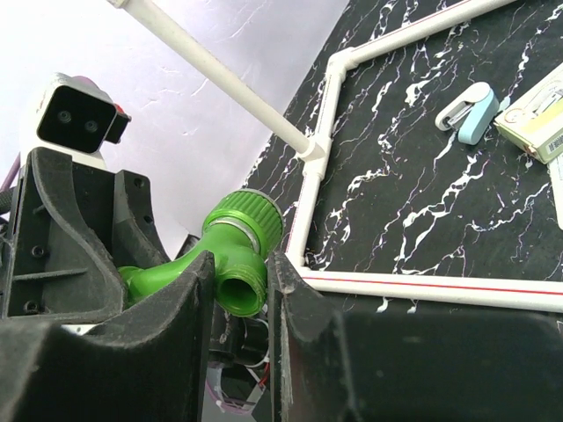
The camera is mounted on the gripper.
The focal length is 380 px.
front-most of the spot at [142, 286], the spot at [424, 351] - the spot at [424, 351]
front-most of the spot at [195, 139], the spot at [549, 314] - the spot at [549, 314]
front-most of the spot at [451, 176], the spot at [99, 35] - the spot at [451, 176]
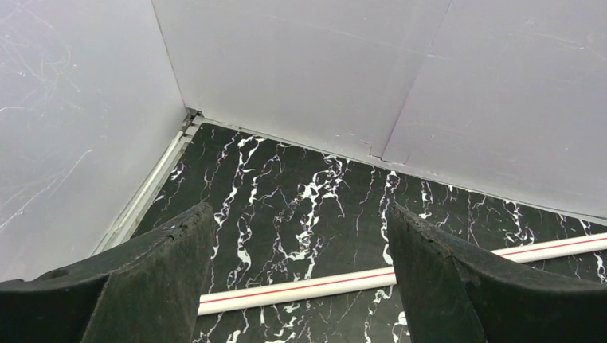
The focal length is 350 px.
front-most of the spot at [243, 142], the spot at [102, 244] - the spot at [102, 244]
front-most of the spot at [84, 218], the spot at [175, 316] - the spot at [175, 316]
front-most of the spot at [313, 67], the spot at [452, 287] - the spot at [452, 287]
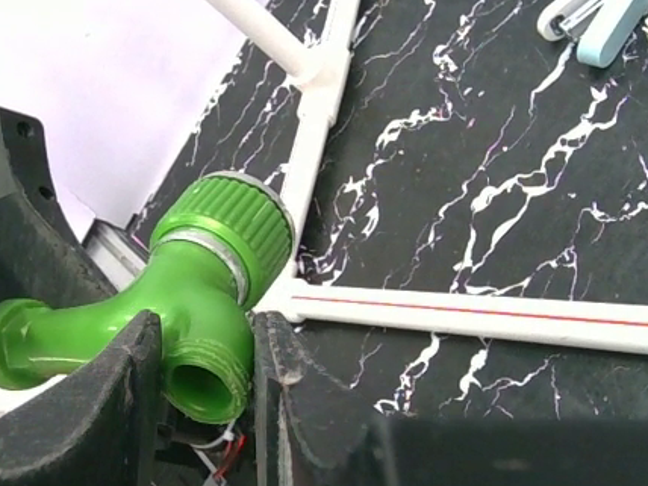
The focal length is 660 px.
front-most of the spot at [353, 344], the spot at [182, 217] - the spot at [182, 217]
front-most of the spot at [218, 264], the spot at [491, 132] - the spot at [218, 264]
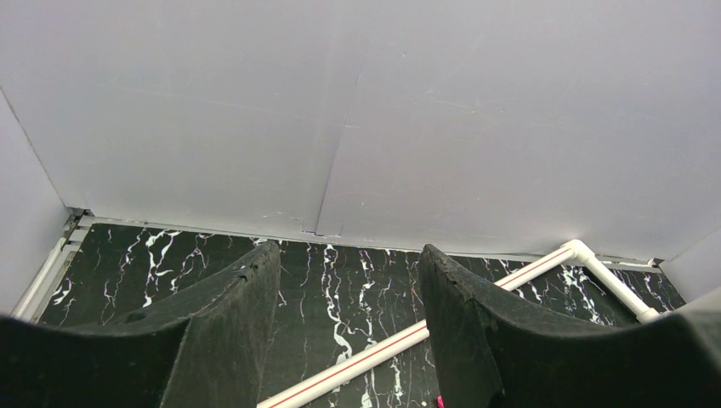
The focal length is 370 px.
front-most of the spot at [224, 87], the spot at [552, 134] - the spot at [224, 87]
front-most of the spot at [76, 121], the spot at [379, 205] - the spot at [76, 121]
